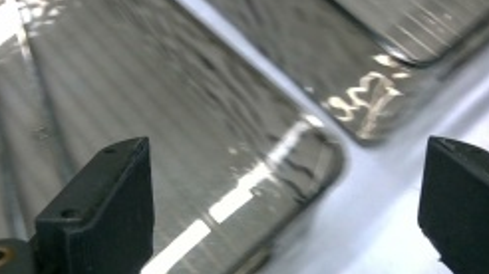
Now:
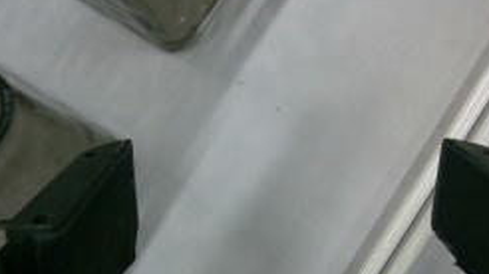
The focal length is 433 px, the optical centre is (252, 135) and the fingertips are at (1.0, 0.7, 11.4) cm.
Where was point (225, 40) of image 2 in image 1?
[409, 152]
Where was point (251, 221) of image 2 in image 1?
out of view
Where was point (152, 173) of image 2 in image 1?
[327, 240]
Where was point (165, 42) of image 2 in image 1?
[360, 139]
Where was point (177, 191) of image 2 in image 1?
[349, 262]
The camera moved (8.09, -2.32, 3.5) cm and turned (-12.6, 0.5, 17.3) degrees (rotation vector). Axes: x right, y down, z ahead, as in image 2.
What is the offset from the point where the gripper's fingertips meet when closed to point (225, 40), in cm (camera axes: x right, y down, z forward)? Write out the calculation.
Same point in image 1: (409, 152)
Lens distortion: small
With the camera's turn undone = (409, 152) rotated by (12.6, -0.5, -17.3) degrees = (392, 9)
Parallax in x = 392 − 225 = 167 px
Pixels from centre = 392 − 252 = 140 px
Depth = (focal length × move right − pixels from centre × move ahead) / parallax = (433 × 8.09 − 140 × 3.5) / 167 = (3502.97 − 490) / 167 = 3012.97 / 167 = 18.0 cm
Right of the camera = (x − centre x) × depth / focal length = (225 − 252) × 18.0 / 433 = -1.1 cm
Down from the camera = (y − centre y) × depth / focal length = (40 − 135) × 18.0 / 433 = -3.9 cm
Offset = (right, down, depth) − fingertips = (-1.1, -3.9, 18.0) − (1.0, 0.7, 11.4) = (-2.1, -4.6, 6.6) cm
If I closed now, would that point be between the fingertips? no
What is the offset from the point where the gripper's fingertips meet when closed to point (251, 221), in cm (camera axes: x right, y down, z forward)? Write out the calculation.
Same point in image 1: out of view, so can't triangulate
Estimated depth ≈ 16.3 cm
Right of the camera = (x − centre x) × depth / focal length = (251 − 252) × 16.3 / 433 = 0.0 cm
Down from the camera = (y − centre y) × depth / focal length = (221 − 135) × 16.3 / 433 = 3.2 cm
Offset = (right, down, depth) − fingertips = (0.0, 3.2, 16.3) − (1.0, 0.7, 11.4) = (-1.0, 2.5, 4.9) cm
If I closed now, would that point be between the fingertips? no
